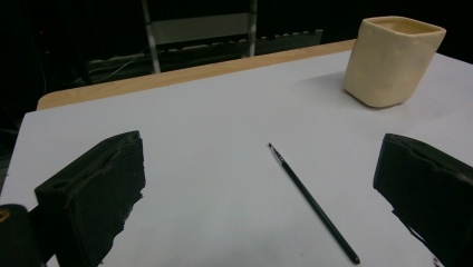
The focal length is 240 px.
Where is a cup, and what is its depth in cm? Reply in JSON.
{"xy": [398, 41], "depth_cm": 29.8}
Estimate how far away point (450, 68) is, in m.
0.487
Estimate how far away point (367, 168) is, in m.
0.268
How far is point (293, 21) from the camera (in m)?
2.451
